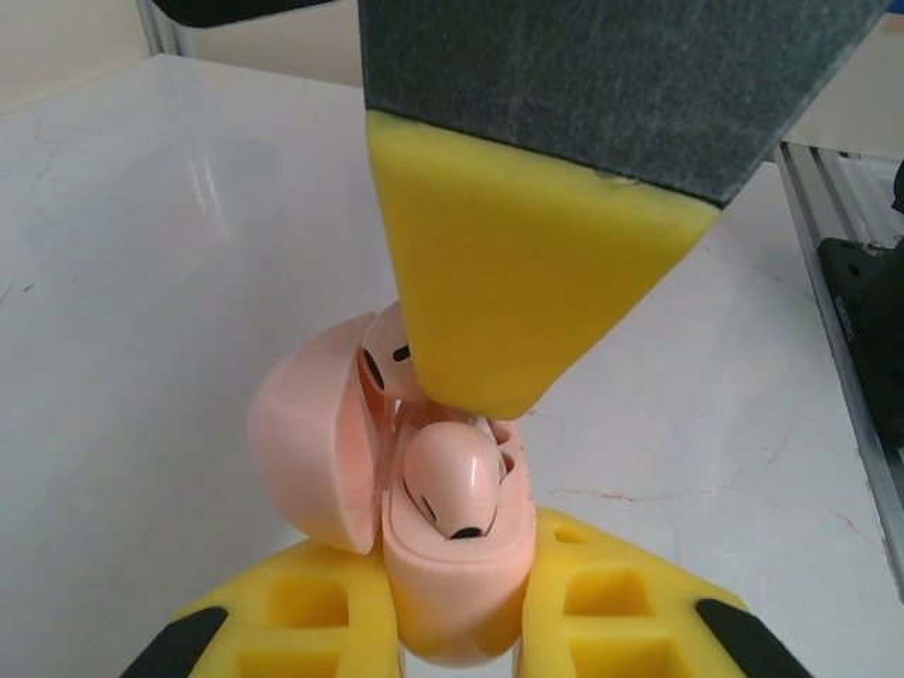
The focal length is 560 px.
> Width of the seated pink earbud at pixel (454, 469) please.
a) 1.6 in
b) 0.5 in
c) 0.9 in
b
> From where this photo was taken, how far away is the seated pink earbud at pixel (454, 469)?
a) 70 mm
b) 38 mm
a
